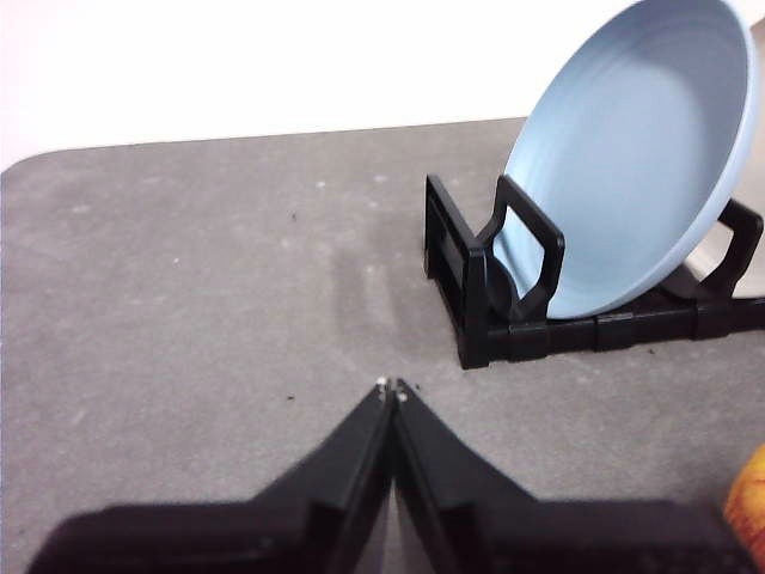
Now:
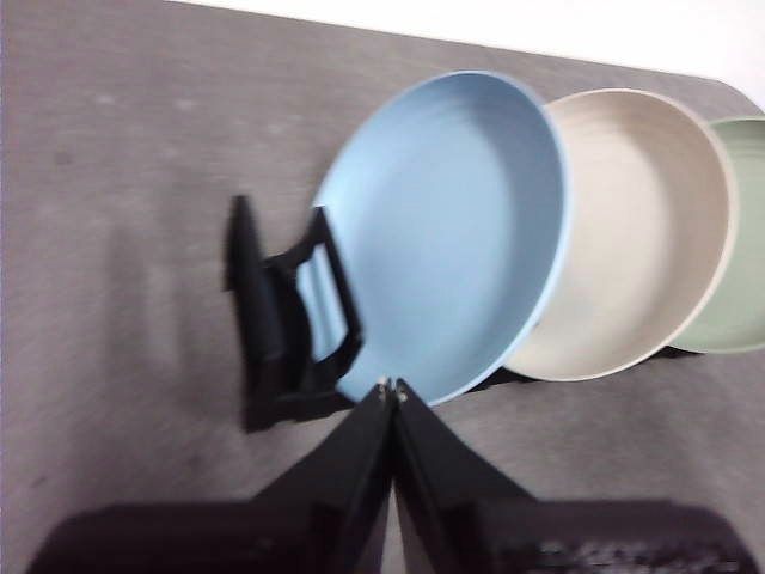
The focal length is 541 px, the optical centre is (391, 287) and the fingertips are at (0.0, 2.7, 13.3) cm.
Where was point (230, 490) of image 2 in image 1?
[452, 409]
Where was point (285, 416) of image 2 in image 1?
[498, 357]
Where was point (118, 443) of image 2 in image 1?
[352, 373]
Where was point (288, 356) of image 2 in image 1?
[493, 309]
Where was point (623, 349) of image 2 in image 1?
out of view
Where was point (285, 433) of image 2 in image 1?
[500, 369]
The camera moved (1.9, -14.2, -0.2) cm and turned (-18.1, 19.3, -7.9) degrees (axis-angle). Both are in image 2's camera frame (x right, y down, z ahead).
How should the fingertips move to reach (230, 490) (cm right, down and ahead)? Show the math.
Same point in image 1: (452, 409)
Lens distortion: small
Without the rotation = (452, 409) rotated by (18.1, -19.3, 7.9) degrees = (261, 230)
Shift in y = 230 - 490 = -260 px
Pixels from centre = 230 - 287 = -57 px
Depth = (focal length × move down - pixels from centre × move ahead) / shift = (541 × (-14.2) - (-57) × (-0.2)) / (-260) = (-7682.2 - 11.4) / (-260) = -7693.6 / (-260) = 29.6 cm
Right of the camera = (x - centre x) × depth / focal length = (230 - 391) × 29.6 / 541 = -8.8 cm
Down from the camera = (y - centre y) × depth / focal length = (490 - 287) × 29.6 / 541 = 11.1 cm
Offset = (right, down, depth) - fingertips = (-8.8, 11.1, 29.6) - (0.0, 2.7, 13.3) = (-8.8, 8.4, 16.3) cm
Would the fingertips close on that exact spot? no
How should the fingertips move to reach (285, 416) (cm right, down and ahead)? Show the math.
Same point in image 1: (498, 357)
Lens distortion: small
Without the rotation = (498, 357) rotated by (18.1, -19.3, 7.9) degrees = (314, 185)
Shift in y = 185 - 416 = -231 px
Pixels from centre = 185 - 287 = -102 px
Depth = (focal length × move down - pixels from centre × move ahead) / shift = (541 × (-14.2) - (-102) × (-0.2)) / (-231) = (-7682.2 - 20.4) / (-231) = -7702.6 / (-231) = 33.3 cm
Right of the camera = (x - centre x) × depth / focal length = (285 - 391) × 33.3 / 541 = -6.5 cm
Down from the camera = (y - centre y) × depth / focal length = (416 - 287) × 33.3 / 541 = 7.9 cm
Offset = (right, down, depth) - fingertips = (-6.5, 7.9, 33.3) - (0.0, 2.7, 13.3) = (-6.5, 5.2, 20.0) cm
Would the fingertips close on that exact spot? no
